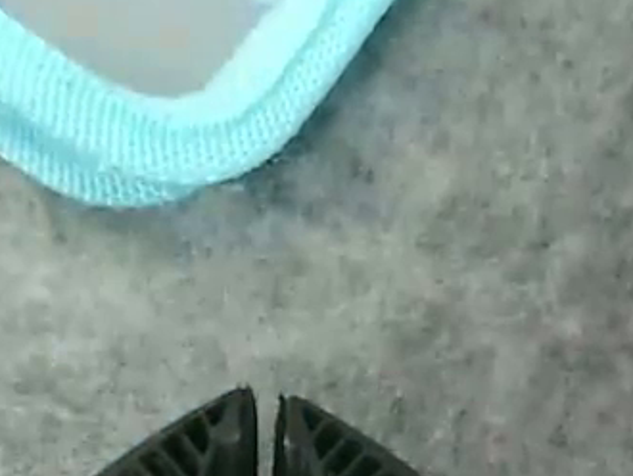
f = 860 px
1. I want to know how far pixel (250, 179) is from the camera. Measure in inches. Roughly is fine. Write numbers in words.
five inches
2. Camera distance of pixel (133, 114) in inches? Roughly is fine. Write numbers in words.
five inches
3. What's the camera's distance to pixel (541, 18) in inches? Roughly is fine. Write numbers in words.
six inches
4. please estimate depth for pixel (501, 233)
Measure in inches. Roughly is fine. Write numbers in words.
six inches
